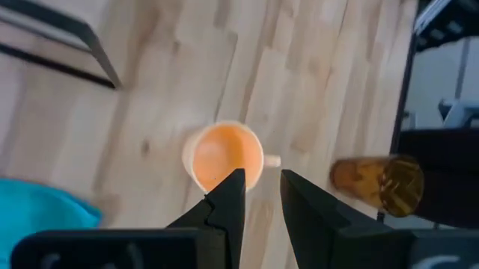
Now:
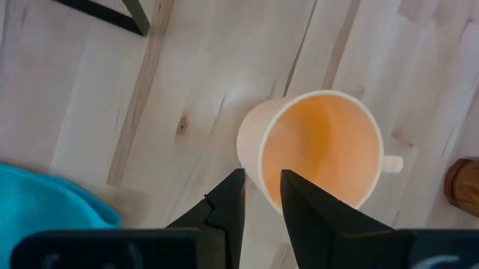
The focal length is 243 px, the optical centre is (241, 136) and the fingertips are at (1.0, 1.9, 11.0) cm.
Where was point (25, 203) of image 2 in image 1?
[34, 207]
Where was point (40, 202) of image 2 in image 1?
[43, 206]
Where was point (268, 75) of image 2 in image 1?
[202, 110]
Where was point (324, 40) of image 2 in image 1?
[238, 86]
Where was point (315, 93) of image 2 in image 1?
[222, 123]
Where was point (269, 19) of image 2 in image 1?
[199, 74]
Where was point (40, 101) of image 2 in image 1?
[42, 136]
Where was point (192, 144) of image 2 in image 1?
[153, 161]
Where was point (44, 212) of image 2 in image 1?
[46, 214]
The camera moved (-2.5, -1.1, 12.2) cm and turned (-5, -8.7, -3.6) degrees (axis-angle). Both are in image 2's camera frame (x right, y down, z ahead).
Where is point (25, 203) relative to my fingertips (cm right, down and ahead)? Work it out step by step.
Match in image 1: (34, 207)
Lens distortion: small
Without the rotation = (34, 207) rotated by (5, 8.7, 3.6) degrees = (91, 168)
Disparity in x = 91 − 25 = 66 px
Pixels from centre = 91 − 241 = -150 px
Depth = (focal length × move right − pixels from centre × move ahead) / disparity = (243 × (-2.5) − (-150) × 12.2) / 66 = (-607.5 − (-1830)) / 66 = 1222.5 / 66 = 18.5 cm
Right of the camera ≈ -16.6 cm
Down from the camera ≈ 5.2 cm
From the fingertips = (right, down, depth) − fingertips = (-16.6, 5.2, 18.5) − (1.0, 1.9, 11.0) = (-17.6, 3.3, 7.5) cm
Between the fingers? no
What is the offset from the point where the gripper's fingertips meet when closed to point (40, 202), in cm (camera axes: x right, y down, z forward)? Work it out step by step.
Match in image 1: (43, 206)
Lens distortion: small
Without the rotation = (43, 206) rotated by (5, 8.7, 3.6) degrees = (98, 168)
Disparity in x = 98 − 40 = 58 px
Pixels from centre = 98 − 241 = -143 px
Depth = (focal length × move right − pixels from centre × move ahead) / disparity = (243 × (-2.5) − (-143) × 12.2) / 58 = (-607.5 − (-1744.6)) / 58 = 1137.1 / 58 = 19.6 cm
Right of the camera ≈ -16.4 cm
Down from the camera ≈ 5.4 cm
From the fingertips = (right, down, depth) − fingertips = (-16.4, 5.4, 19.6) − (1.0, 1.9, 11.0) = (-17.4, 3.5, 8.6) cm
Between the fingers? no
